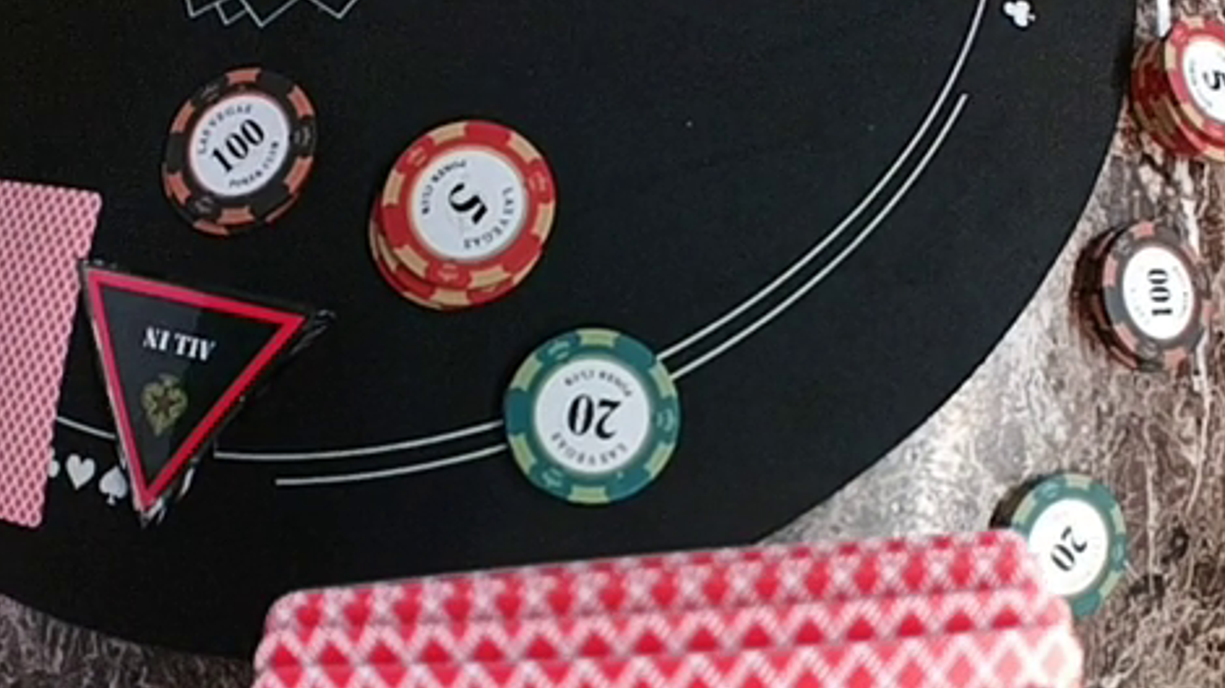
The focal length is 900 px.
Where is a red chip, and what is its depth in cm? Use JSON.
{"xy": [465, 212], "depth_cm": 19.4}
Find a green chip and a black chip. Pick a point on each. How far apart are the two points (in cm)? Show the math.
Green chip: pixel (592, 413), depth ≈ 20.3 cm
Black chip: pixel (238, 149), depth ≈ 18.9 cm
Offset across the image ≈ 10.8 cm
Depth offset = 20.3 - 18.9 = 1.4 cm
Distance = √(offset across the image² + depth offset²) = √(10.8² + 1.4²) = 10.9 cm
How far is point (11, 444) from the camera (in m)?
0.190
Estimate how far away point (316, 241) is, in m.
0.199
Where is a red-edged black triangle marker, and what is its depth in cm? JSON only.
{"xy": [186, 379], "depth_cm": 18.7}
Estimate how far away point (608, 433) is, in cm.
20.3
